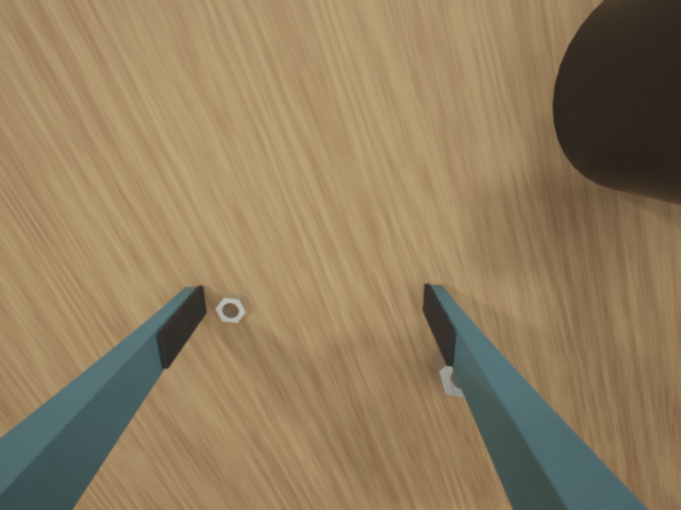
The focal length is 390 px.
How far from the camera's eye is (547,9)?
12.3 centimetres

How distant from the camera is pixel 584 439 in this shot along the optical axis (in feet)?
0.59

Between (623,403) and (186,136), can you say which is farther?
(623,403)

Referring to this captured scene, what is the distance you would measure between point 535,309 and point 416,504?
0.362 feet

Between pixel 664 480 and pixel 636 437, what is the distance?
0.110 feet

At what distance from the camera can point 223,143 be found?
13.2 cm

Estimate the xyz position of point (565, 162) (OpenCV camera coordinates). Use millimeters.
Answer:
(79, -33, 138)

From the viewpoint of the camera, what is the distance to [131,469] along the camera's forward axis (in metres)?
0.18

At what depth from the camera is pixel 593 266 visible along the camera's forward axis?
0.496 feet

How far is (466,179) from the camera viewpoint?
139 mm

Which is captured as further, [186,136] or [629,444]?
[629,444]

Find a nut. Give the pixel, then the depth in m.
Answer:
(228, 313), 0.150 m

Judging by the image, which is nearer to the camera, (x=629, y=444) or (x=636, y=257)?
(x=636, y=257)

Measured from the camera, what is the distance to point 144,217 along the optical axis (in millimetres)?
139

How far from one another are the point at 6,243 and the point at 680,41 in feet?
0.67

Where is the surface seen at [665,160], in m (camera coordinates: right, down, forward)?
(0.078, -0.023, 0.095)

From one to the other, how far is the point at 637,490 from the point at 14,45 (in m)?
0.31

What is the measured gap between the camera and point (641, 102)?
0.10 m
